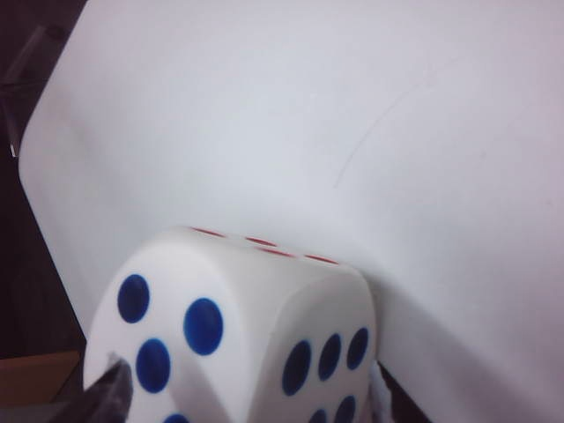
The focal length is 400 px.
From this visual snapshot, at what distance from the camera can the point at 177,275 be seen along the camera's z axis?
0.410 feet

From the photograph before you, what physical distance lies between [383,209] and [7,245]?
2.56 metres

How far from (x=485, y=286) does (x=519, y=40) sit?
0.326 ft

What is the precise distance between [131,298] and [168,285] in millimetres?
19

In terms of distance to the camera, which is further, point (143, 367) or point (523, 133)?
point (523, 133)

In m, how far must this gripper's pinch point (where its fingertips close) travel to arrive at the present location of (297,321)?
0.02

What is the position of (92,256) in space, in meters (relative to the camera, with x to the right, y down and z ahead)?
(-0.146, 0.035, 0.303)

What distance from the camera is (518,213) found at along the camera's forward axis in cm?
15.2

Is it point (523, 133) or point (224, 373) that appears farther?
point (523, 133)

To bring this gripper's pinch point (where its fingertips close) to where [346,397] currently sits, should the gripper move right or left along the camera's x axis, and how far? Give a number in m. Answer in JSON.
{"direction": "right", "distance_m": 0.030}

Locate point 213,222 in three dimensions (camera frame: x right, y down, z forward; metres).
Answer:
(-0.044, 0.007, 0.239)

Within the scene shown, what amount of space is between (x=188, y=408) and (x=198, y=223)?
0.14m

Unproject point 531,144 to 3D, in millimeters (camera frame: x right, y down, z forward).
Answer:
(93, -25, 153)

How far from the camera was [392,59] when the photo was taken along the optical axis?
19.3 centimetres

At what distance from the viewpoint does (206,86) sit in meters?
0.27

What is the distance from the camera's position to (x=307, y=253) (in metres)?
0.20

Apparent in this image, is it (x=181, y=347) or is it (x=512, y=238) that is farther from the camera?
(x=512, y=238)

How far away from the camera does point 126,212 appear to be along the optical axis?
289mm

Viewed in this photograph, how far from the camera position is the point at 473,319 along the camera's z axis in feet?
0.51

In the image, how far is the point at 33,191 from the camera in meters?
0.38

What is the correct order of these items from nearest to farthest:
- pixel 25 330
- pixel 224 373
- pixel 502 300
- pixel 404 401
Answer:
pixel 404 401
pixel 224 373
pixel 502 300
pixel 25 330

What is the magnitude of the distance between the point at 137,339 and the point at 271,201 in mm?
107

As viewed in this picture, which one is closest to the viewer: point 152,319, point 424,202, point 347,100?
point 152,319

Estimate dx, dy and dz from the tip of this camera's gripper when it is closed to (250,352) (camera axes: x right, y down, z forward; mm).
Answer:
(0, 0, 8)

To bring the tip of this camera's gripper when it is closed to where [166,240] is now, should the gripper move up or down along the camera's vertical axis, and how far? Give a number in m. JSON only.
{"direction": "up", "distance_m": 0.027}

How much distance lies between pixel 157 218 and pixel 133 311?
14.3 cm

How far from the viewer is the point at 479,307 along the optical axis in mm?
153
